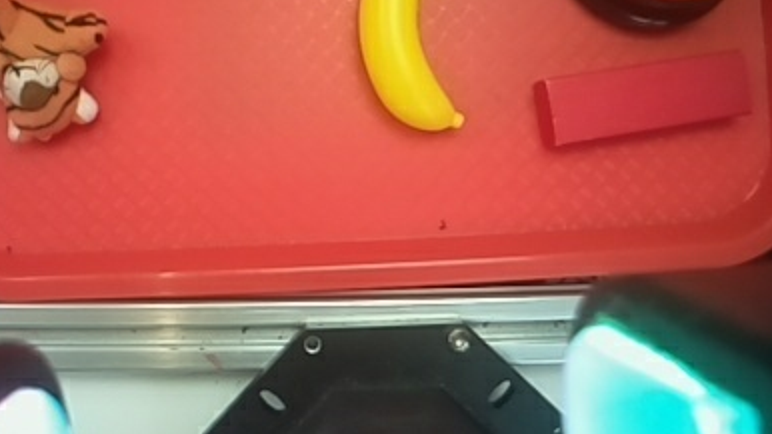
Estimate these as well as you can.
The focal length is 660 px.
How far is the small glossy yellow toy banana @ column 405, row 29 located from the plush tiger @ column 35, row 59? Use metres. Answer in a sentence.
Between the small glossy yellow toy banana @ column 405, row 29 and the plush tiger @ column 35, row 59, the distance is 0.159 metres.
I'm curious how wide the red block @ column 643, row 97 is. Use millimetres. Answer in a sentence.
The width of the red block @ column 643, row 97 is 31 millimetres.
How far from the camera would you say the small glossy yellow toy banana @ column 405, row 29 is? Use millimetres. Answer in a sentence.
In camera coordinates, the small glossy yellow toy banana @ column 405, row 29 has a depth of 287 millimetres.
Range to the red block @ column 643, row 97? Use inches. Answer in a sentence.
The distance between the lens and the red block @ column 643, row 97 is 11.5 inches.
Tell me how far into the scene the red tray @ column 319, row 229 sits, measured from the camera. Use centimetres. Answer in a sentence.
Measured from the camera, the red tray @ column 319, row 229 is 30.2 centimetres away.
